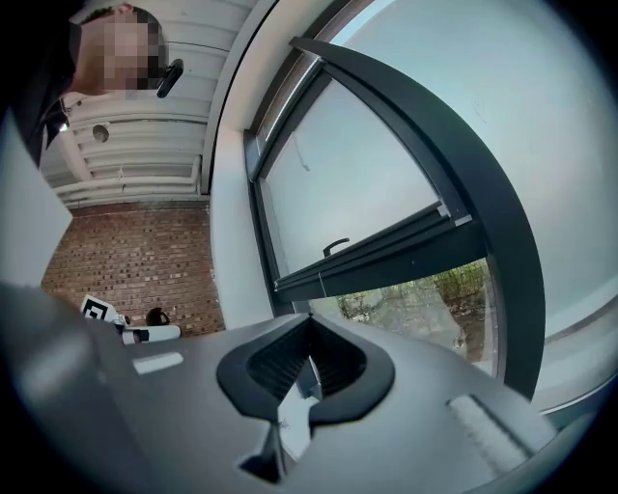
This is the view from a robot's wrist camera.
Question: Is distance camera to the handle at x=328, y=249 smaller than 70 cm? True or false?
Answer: true

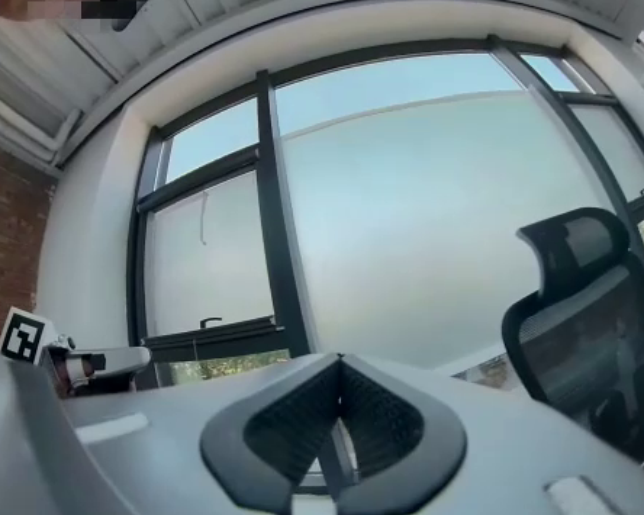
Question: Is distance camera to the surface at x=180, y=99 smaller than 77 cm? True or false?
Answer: false

